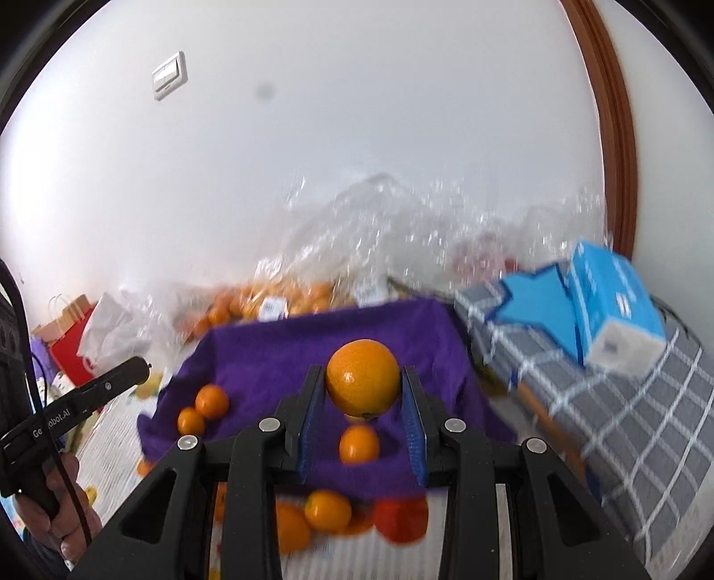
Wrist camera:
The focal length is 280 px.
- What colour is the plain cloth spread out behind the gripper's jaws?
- The cloth is purple.
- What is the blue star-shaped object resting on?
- The grey checked cloth
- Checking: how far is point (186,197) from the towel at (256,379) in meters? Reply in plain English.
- The real-world distance between point (186,197) and the towel at (256,379) is approximately 0.399m.
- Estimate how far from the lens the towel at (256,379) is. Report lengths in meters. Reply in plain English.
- The photo places the towel at (256,379) at a depth of 0.309m.
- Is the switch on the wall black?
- No, it's white
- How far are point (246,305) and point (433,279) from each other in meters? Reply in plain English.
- As the crow flies, point (246,305) to point (433,279) is 0.309m.
